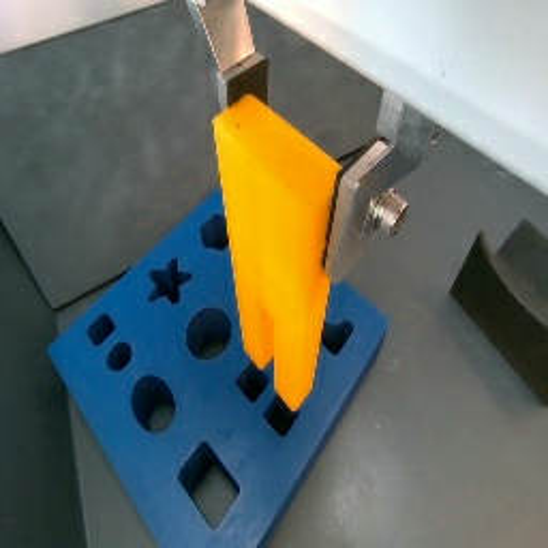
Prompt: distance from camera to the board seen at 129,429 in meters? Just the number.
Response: 0.273

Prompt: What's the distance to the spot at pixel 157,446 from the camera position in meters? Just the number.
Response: 0.266

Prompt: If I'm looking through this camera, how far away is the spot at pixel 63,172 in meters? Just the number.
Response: 0.379

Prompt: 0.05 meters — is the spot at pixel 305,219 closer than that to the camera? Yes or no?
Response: No

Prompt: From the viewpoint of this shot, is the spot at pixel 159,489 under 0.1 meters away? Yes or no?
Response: No

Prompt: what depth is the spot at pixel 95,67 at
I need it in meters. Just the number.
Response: 0.382

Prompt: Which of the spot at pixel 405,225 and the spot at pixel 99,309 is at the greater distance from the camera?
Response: spot at pixel 405,225

